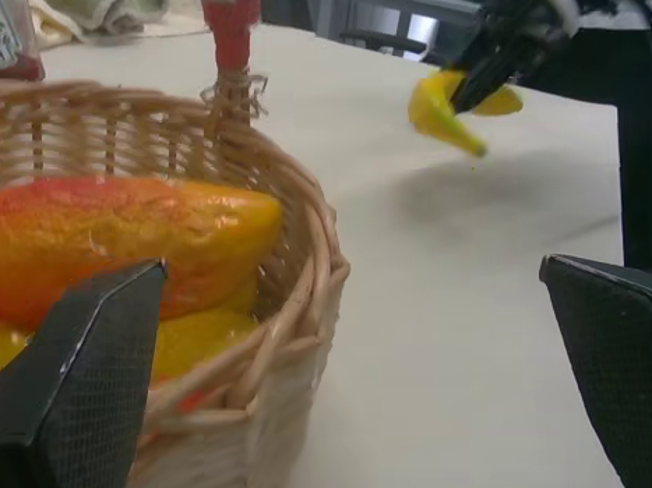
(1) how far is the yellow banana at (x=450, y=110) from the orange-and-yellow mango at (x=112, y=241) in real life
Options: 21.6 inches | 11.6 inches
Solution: 11.6 inches
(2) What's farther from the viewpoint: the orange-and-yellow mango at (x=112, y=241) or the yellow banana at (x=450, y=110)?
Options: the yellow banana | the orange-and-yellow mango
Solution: the yellow banana
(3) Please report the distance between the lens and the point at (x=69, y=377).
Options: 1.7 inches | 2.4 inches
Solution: 2.4 inches
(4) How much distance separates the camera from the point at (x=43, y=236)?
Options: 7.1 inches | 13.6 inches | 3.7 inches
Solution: 7.1 inches
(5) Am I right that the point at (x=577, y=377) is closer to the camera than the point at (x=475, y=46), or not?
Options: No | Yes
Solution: Yes
